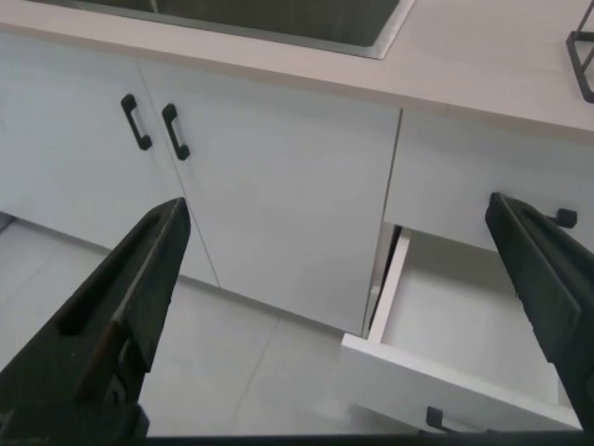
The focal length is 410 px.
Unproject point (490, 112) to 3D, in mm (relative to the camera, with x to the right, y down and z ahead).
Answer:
(199, -115, 421)

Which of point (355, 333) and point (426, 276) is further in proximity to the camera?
point (355, 333)

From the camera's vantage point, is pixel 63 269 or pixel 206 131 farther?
pixel 63 269

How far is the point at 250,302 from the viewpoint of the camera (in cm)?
110.6

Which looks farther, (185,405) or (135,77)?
(185,405)

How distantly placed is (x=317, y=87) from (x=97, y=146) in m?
0.484

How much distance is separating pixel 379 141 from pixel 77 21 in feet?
1.518

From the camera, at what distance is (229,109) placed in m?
0.571

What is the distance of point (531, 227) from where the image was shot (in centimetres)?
11.1

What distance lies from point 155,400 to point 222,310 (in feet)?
0.858

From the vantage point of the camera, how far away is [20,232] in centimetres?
126.4

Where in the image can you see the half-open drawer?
(448, 323)

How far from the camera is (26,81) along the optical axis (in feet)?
2.315

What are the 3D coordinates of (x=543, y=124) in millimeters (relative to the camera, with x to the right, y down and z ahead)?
(248, -100, 410)

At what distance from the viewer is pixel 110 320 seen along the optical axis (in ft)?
0.277

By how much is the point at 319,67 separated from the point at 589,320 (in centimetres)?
45.2

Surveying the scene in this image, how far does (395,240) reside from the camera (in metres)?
0.691

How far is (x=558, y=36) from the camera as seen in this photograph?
0.530 meters
